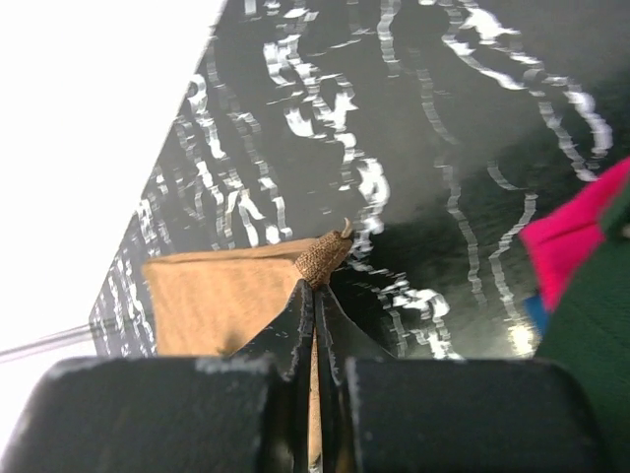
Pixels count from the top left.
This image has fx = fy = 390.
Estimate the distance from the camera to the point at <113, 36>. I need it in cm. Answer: 29.3
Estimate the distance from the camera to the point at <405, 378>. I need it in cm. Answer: 3.3
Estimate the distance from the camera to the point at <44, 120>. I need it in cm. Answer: 33.3
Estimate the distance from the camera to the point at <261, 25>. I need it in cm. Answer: 27.3
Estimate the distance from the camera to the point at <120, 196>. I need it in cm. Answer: 49.3
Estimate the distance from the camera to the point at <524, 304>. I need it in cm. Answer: 16.6
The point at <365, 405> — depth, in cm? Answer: 3.2
